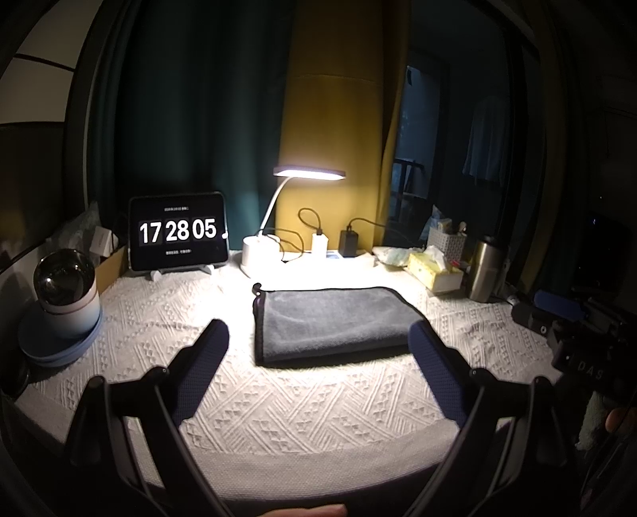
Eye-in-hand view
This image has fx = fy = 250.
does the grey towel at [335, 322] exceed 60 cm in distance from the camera No
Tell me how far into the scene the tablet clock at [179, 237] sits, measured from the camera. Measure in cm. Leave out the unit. 51.3
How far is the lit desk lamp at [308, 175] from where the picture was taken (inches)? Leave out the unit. 17.7
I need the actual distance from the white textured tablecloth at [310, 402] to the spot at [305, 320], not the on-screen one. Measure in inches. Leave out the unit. 6.4
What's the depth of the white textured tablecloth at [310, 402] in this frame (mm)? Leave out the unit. 266
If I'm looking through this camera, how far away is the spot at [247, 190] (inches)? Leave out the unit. 23.4
